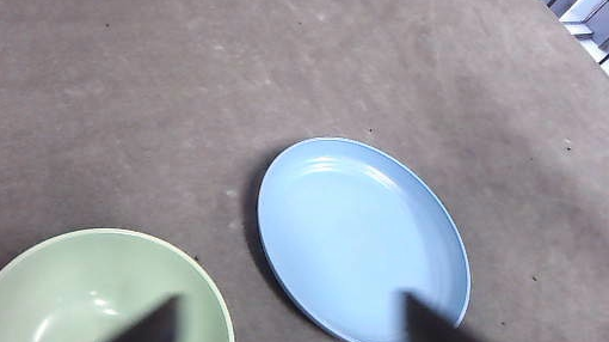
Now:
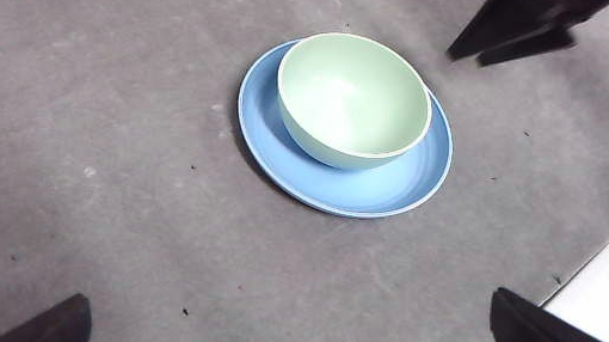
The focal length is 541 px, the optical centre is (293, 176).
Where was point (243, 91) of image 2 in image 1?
[265, 183]
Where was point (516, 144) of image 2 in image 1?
[525, 288]
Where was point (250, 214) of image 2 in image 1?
[252, 326]
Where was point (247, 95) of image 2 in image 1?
[267, 187]
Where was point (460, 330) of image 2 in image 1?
out of view
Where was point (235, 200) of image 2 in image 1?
[238, 306]
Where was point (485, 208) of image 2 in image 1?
out of view
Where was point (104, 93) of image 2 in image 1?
[112, 156]
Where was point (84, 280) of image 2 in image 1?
out of view
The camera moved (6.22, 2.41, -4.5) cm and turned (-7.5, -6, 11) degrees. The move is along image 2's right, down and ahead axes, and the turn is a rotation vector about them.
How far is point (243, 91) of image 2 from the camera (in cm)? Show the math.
In image 1: (265, 183)
Lens distortion: small
Without the rotation = (265, 183) rotated by (7.5, 6, -11) degrees = (316, 112)
Disparity in x = 316 - 243 = 73 px
Pixels from centre = 316 - 293 = 23 px
Depth = (focal length * move right - pixels from centre * move ahead) / disparity = (541 * 6.22 - 23 * (-4.5)) / 73 = (3365.02 - (-103.5)) / 73 = 3468.52 / 73 = 47.5 cm
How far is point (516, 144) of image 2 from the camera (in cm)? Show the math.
In image 1: (525, 288)
Lens distortion: small
Without the rotation = (525, 288) rotated by (7.5, 6, -11) degrees = (603, 167)
Disparity in x = 603 - 516 = 87 px
Pixels from centre = 603 - 293 = 310 px
Depth = (focal length * move right - pixels from centre * move ahead) / disparity = (541 * 6.22 - 310 * (-4.5)) / 87 = (3365.02 - (-1395)) / 87 = 4760.02 / 87 = 54.7 cm
